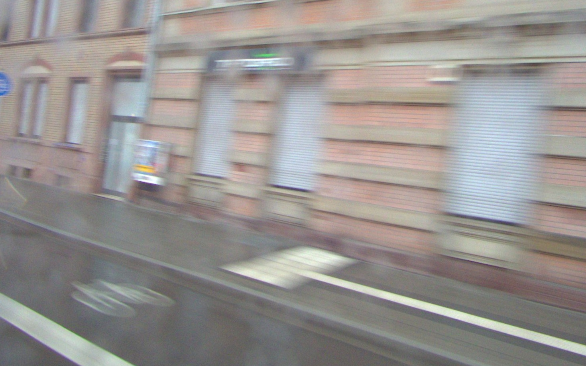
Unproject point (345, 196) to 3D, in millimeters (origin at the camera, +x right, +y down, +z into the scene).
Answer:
(1008, 240, 7413)

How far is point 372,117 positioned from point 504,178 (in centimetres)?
239

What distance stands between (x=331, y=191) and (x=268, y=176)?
1.63 meters

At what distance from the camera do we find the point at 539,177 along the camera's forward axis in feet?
18.6

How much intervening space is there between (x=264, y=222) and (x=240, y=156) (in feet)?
4.93

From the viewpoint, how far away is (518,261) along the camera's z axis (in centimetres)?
581

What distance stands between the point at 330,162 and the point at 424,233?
2.19 meters

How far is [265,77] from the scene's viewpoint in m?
8.53

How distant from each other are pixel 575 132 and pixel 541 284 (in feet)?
7.01

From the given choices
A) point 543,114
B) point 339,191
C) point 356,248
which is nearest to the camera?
point 543,114

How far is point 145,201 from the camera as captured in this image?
10276 mm

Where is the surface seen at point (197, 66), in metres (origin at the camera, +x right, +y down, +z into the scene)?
(-2.31, -2.73, 9.66)

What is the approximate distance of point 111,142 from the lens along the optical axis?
1177 centimetres

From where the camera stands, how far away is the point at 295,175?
8.34 m

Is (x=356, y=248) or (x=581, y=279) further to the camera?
(x=356, y=248)

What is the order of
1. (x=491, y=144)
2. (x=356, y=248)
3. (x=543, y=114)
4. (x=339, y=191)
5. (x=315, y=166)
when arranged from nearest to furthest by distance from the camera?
(x=543, y=114), (x=491, y=144), (x=356, y=248), (x=339, y=191), (x=315, y=166)

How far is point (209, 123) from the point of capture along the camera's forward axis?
974cm

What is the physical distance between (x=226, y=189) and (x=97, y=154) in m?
5.12

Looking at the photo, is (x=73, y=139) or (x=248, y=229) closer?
(x=248, y=229)

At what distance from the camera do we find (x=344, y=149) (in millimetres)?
7464

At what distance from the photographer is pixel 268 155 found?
8.47 m

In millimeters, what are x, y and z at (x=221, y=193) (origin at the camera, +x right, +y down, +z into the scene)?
(-1659, 249, 9250)

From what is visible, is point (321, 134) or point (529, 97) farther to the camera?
point (321, 134)
